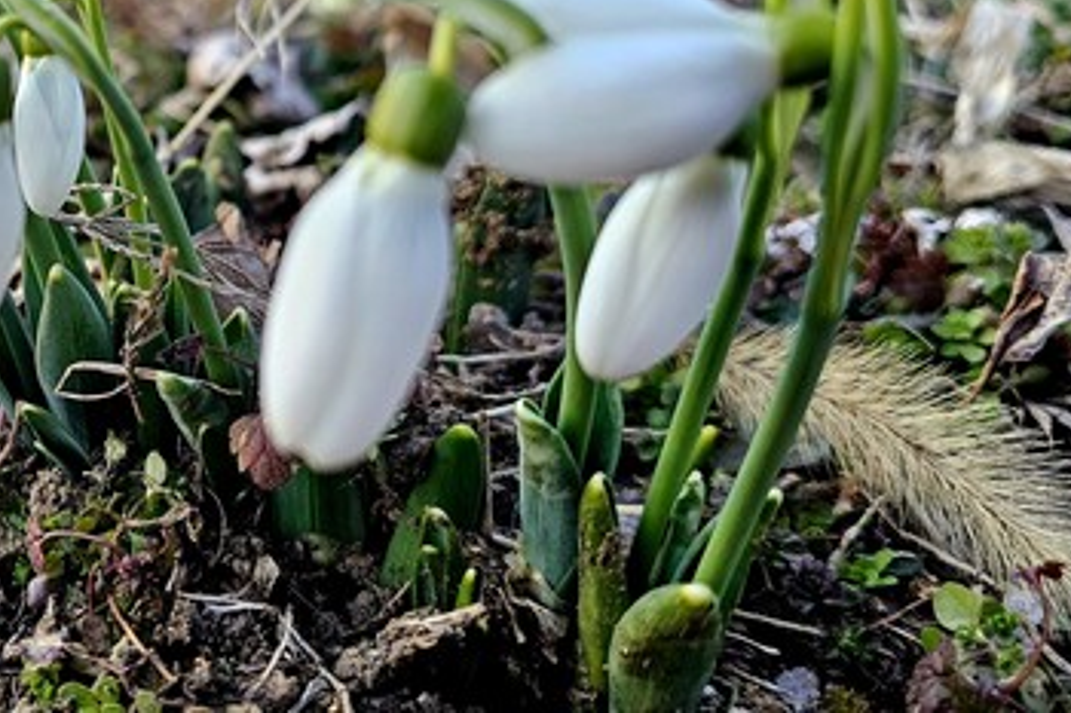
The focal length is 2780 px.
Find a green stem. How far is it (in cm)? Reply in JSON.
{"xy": [705, 371], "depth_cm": 20.1}
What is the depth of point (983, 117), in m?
0.317
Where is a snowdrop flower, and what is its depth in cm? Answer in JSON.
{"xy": [362, 283], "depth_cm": 17.6}
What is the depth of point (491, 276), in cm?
27.0
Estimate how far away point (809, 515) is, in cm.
24.8
